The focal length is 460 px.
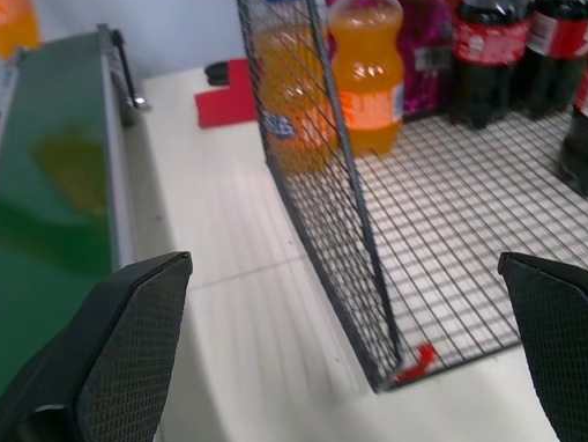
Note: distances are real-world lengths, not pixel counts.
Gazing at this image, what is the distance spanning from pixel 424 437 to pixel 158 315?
7.70 inches

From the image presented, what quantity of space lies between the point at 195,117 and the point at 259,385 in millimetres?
342

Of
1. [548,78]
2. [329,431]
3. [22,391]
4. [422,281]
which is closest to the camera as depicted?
[22,391]

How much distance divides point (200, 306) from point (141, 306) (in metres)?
0.25

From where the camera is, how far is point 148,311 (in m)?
0.08

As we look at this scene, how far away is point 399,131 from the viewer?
0.45 meters

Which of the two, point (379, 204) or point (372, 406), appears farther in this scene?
point (379, 204)

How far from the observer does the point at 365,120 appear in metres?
0.39

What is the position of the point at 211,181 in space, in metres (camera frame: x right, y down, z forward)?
(-0.075, -0.037, 0.424)

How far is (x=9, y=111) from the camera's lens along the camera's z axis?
1.341 feet

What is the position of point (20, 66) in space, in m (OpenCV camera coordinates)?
(-0.290, -0.164, 0.487)

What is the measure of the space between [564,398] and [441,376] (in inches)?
7.41

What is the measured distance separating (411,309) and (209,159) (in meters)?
0.26

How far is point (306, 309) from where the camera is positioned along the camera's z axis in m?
0.30

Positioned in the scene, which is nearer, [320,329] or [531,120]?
[320,329]

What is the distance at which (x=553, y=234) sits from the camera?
322 millimetres

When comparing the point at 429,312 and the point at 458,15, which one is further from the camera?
the point at 458,15

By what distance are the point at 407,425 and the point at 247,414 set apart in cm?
8.6

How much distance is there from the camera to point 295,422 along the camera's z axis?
0.24 metres

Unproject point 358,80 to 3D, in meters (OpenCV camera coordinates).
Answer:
(0.052, -0.113, 0.367)

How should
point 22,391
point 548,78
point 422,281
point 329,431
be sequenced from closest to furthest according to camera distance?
point 22,391 → point 329,431 → point 422,281 → point 548,78

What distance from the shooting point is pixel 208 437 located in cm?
24.3

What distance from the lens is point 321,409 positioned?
0.25 m
